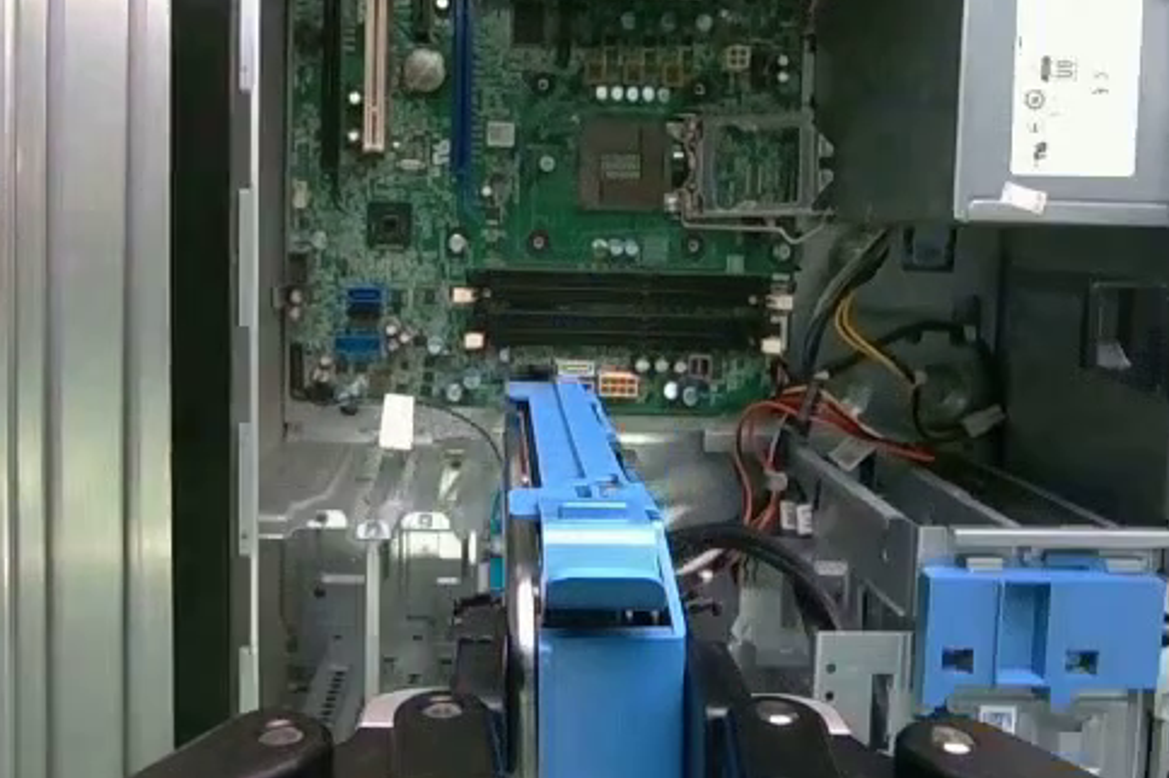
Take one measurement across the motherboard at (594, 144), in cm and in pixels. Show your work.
Actual span ~ 24.8 cm
Endpoints: (291, 142), (818, 146)
Apparent span = sqrt((818 - 291)**2 + (146 - 142)**2) = 527 px
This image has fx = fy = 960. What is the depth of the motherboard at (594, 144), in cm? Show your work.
Depth = focal length * actual span / apparent span = 960 * 24.8 / 527 = 45.2 cm
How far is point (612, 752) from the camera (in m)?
0.13
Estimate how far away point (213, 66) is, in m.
0.30
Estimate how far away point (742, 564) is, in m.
0.44
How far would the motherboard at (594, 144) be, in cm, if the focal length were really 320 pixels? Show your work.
Depth = focal length * actual span / apparent span = 320 * 24.8 / 527 = 15.1 cm
